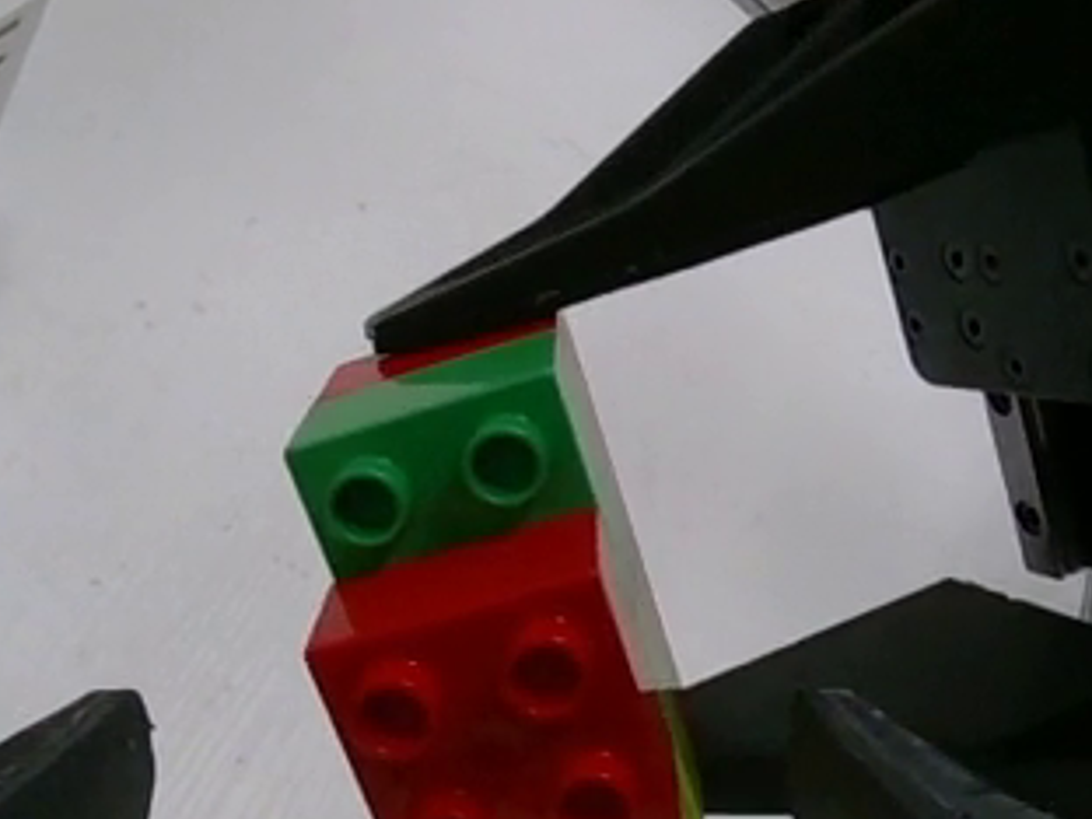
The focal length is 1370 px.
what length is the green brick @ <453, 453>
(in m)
That's around 0.031 m.
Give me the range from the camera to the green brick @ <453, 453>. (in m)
Looks like 0.148 m.
